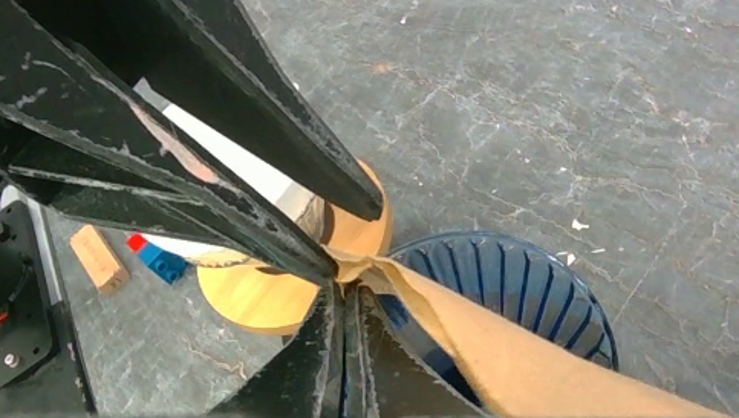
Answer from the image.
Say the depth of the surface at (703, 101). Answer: 0.447m.
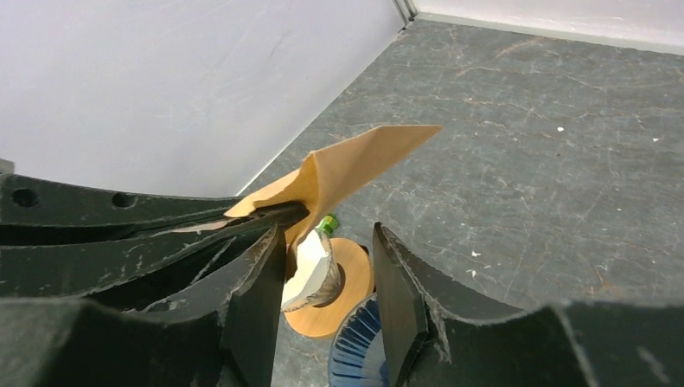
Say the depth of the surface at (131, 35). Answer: 0.664m.
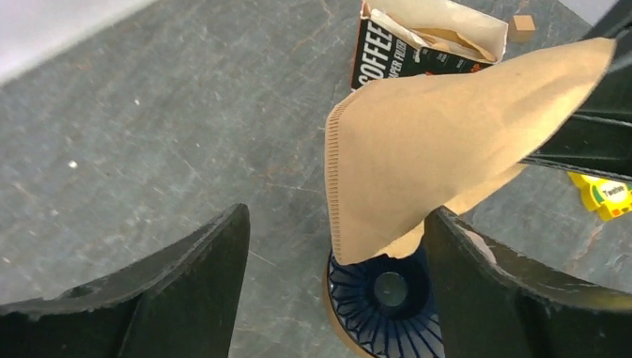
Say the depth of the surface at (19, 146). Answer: 0.471m.
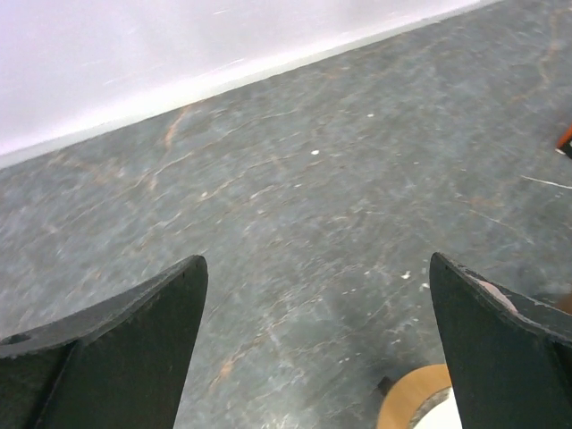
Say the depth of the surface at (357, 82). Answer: 0.565m.
